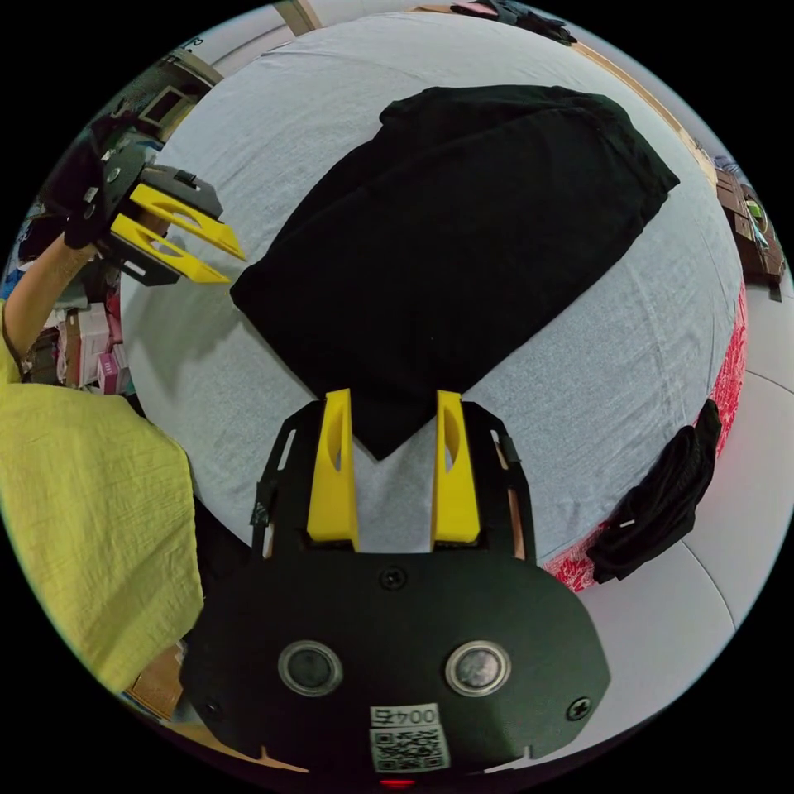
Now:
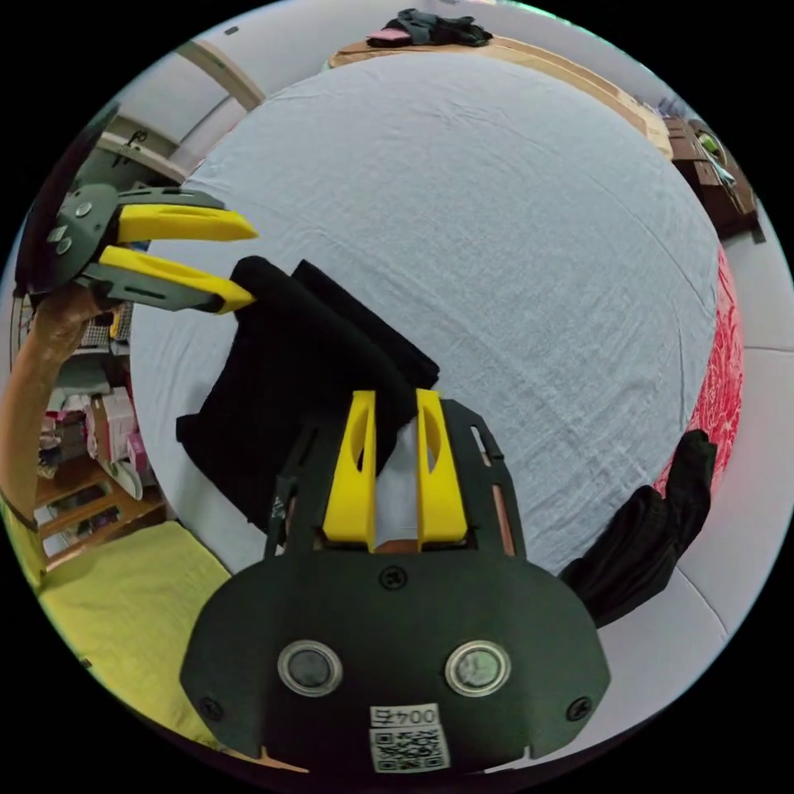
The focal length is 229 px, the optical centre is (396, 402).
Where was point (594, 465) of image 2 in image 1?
[664, 390]
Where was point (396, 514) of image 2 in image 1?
[518, 399]
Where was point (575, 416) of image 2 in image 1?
[660, 339]
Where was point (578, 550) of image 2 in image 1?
[637, 478]
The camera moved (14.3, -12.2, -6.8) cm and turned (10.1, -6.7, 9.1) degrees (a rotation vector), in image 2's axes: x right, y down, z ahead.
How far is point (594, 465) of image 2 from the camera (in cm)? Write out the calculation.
Match in image 1: (664, 390)
Lens distortion: too large to triangulate
Depth ≈ 21.0 cm
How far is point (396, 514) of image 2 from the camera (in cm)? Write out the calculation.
Match in image 1: (518, 399)
Lens distortion: too large to triangulate
Depth ≈ 25.7 cm
